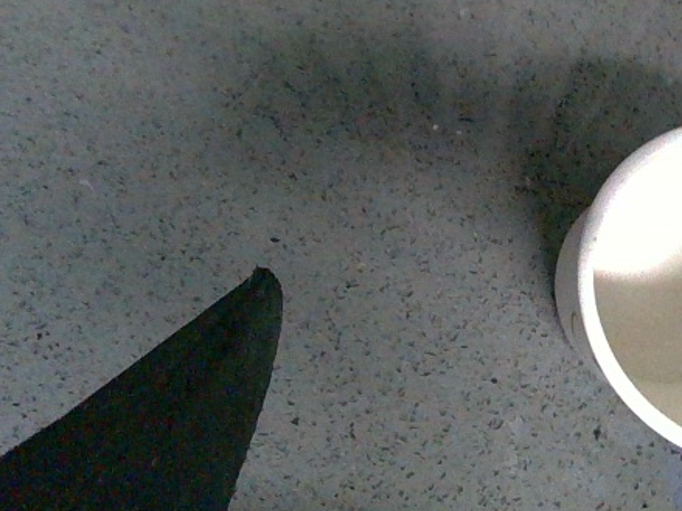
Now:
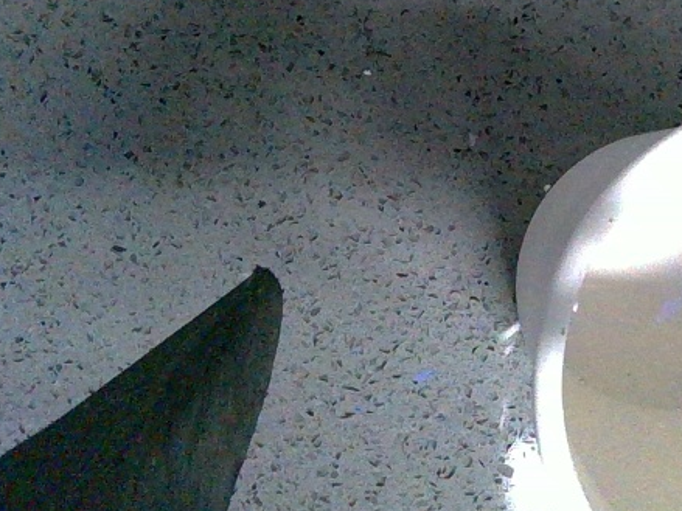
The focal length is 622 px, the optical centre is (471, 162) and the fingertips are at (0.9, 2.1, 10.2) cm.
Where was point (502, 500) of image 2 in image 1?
[537, 450]
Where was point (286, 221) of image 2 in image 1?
[395, 228]
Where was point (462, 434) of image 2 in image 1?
[509, 394]
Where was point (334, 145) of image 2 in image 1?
[433, 178]
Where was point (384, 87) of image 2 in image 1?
[470, 143]
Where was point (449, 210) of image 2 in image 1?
[509, 229]
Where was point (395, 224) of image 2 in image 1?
[471, 236]
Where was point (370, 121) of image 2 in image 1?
[458, 164]
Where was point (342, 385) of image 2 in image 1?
[424, 351]
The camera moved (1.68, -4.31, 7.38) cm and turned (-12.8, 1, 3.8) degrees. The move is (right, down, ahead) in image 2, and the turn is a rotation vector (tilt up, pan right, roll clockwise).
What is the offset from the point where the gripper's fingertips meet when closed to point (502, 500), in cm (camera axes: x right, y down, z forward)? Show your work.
Same point in image 1: (537, 450)
Lens distortion: small
Without the rotation = (537, 450) rotated by (12.8, -1, -3.8) degrees = (535, 290)
Parallax in y = 290 - 500 = -210 px
Pixels from centre = 290 - 162 = 128 px
Depth = (focal length × move down - pixels from centre × move ahead) / parallax = (622 × (-4.31) - 128 × 7.38) / (-210) = (-2680.82 - 944.64) / (-210) = -3625.46 / (-210) = 17.3 cm
Right of the camera = (x - centre x) × depth / focal length = (502 - 471) × 17.3 / 622 = 0.9 cm
Down from the camera = (y - centre y) × depth / focal length = (500 - 162) × 17.3 / 622 = 9.4 cm
Offset = (right, down, depth) - fingertips = (0.9, 9.4, 17.3) - (0.9, 2.1, 10.2) = (0.0, 7.3, 7.1) cm
Between the fingers? no
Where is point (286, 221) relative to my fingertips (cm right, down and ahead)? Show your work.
Same point in image 1: (395, 228)
Lens distortion: small
Without the rotation = (395, 228) rotated by (12.8, -1, -3.8) degrees = (384, 94)
Parallax in y = 94 - 221 = -127 px
Pixels from centre = 94 - 162 = -68 px
Depth = (focal length × move down - pixels from centre × move ahead) / parallax = (622 × (-4.31) - (-68) × 7.38) / (-127) = (-2680.82 - (-501.84)) / (-127) = -2178.98 / (-127) = 17.2 cm
Right of the camera = (x - centre x) × depth / focal length = (286 - 471) × 17.2 / 622 = -5.1 cm
Down from the camera = (y - centre y) × depth / focal length = (221 - 162) × 17.2 / 622 = 1.6 cm
Offset = (right, down, depth) - fingertips = (-5.1, 1.6, 17.2) - (0.9, 2.1, 10.2) = (-6.0, -0.5, 7.0) cm
Between the fingers? no
